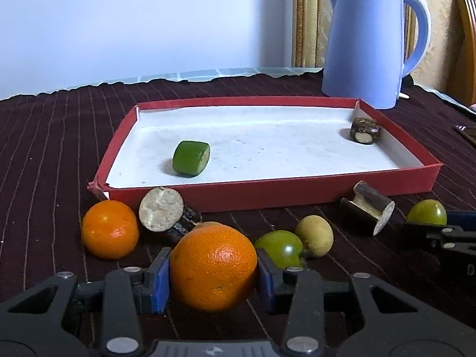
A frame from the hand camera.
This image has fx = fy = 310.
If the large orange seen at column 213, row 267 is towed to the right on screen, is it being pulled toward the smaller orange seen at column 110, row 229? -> no
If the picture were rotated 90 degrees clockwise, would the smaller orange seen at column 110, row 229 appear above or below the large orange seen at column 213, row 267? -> above
